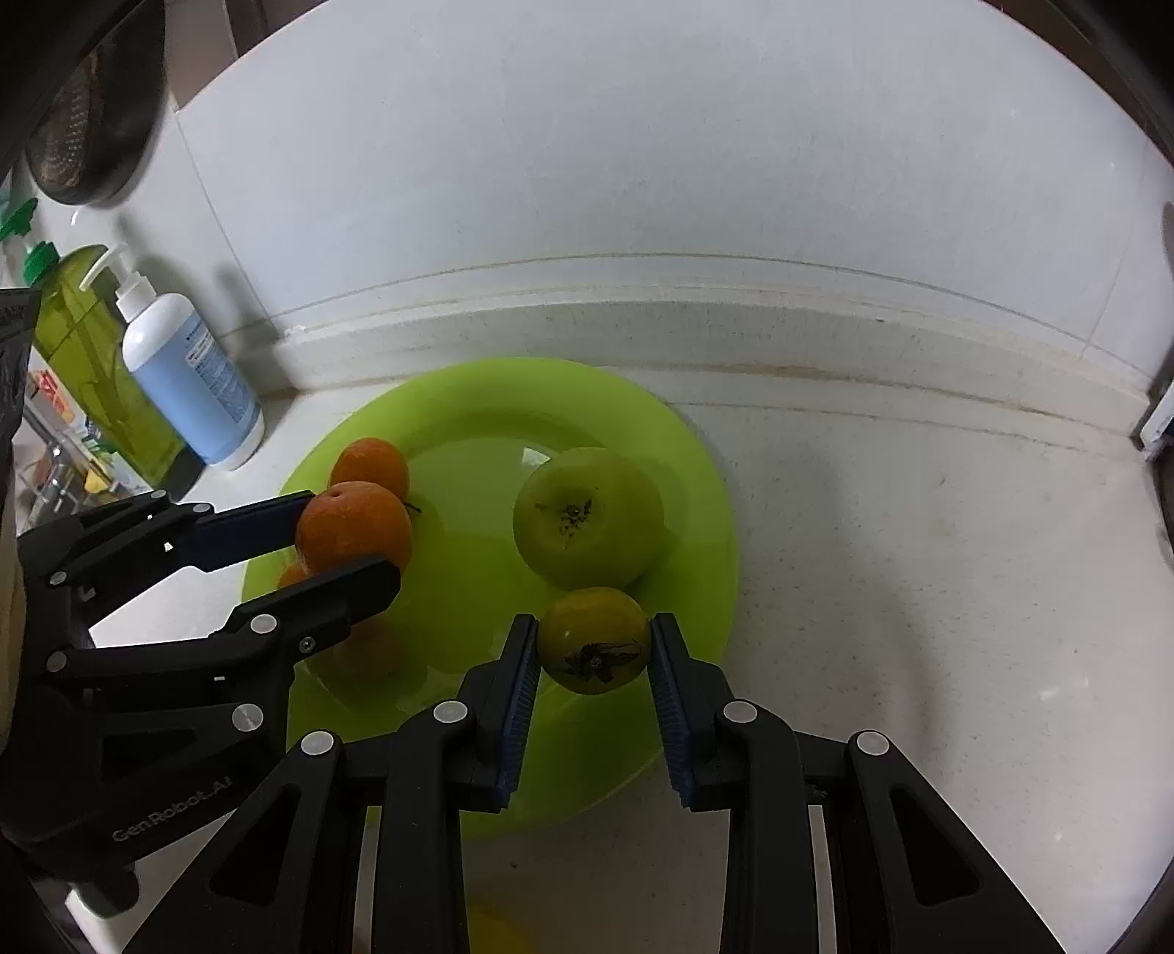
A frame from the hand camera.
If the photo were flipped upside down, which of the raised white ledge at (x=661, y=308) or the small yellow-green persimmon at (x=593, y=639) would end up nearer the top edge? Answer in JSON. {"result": "the small yellow-green persimmon"}
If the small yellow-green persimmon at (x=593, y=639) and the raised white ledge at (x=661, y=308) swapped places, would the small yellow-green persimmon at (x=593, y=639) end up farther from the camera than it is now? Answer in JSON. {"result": "yes"}
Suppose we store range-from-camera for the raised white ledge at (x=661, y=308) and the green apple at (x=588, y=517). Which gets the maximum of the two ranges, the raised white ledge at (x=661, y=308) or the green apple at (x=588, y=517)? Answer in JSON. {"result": "the raised white ledge"}
